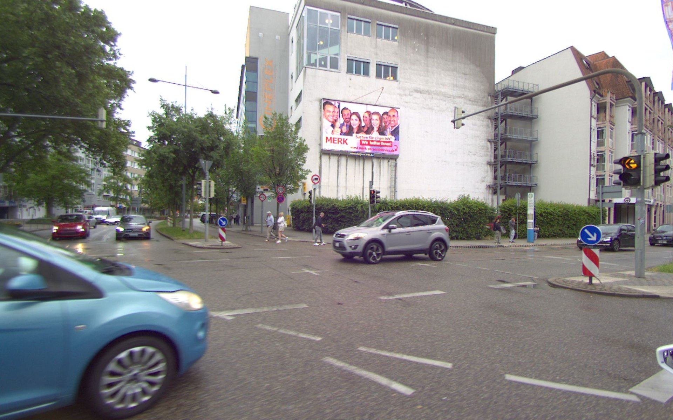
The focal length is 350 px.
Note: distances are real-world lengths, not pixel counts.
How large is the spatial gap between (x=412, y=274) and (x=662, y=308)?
4.62 meters

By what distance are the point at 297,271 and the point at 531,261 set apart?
8007 mm

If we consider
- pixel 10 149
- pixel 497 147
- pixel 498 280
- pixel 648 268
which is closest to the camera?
pixel 498 280

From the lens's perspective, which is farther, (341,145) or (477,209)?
(341,145)

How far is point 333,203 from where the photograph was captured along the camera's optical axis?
2651 cm

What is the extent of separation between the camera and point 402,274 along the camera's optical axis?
869 cm

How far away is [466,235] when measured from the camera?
25.2 m

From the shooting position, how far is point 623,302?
6297 millimetres

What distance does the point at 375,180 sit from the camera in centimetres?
4008

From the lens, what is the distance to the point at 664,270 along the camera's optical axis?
382 inches

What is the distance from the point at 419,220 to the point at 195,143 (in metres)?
14.0

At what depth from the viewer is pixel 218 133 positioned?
21.3 meters

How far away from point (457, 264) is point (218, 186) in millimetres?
32653

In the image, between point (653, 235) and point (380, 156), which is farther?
point (380, 156)

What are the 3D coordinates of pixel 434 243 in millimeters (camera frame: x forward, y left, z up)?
(12137, -3359, -1054)

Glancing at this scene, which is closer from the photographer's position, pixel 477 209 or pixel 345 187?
pixel 477 209

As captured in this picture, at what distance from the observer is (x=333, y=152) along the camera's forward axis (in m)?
38.5

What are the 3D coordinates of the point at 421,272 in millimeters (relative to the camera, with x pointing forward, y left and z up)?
(8933, -2129, -1506)

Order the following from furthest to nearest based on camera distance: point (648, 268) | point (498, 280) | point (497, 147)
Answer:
point (497, 147)
point (648, 268)
point (498, 280)

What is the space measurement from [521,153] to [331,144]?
2806 cm

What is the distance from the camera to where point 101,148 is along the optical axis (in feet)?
90.2

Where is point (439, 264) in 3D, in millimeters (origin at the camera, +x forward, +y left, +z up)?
(10508, -3039, -1507)

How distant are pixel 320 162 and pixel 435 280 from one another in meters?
31.0
